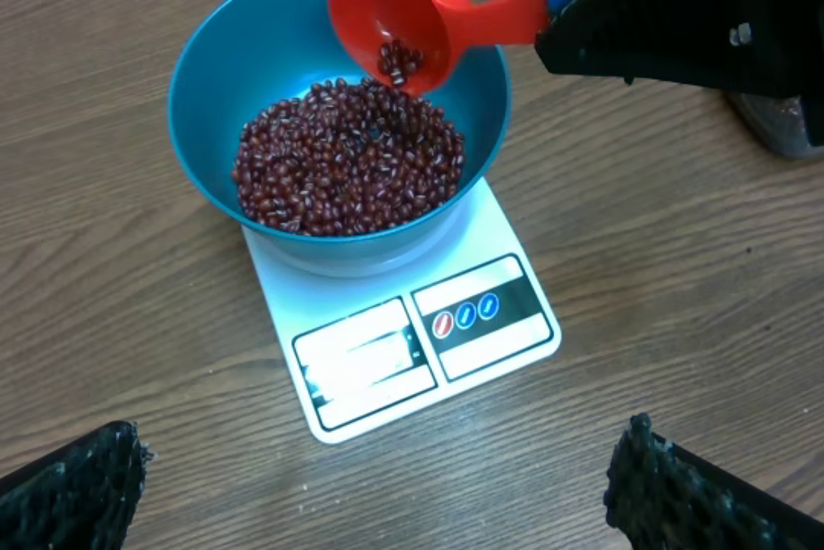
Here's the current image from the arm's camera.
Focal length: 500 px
(1) For the TCP to reach the blue bowl at (263, 51), what translation is needed in the TCP frame?
Solution: left 7.1 cm / up 6.3 cm / forward 24.7 cm
(2) What's the z-distance of the white scale at (408, 333) from the camera?
Solution: roughly 28.3 cm
(3) What side-to-side motion aligns the claw with the white scale at (408, 333)?
Solution: right 1.3 cm
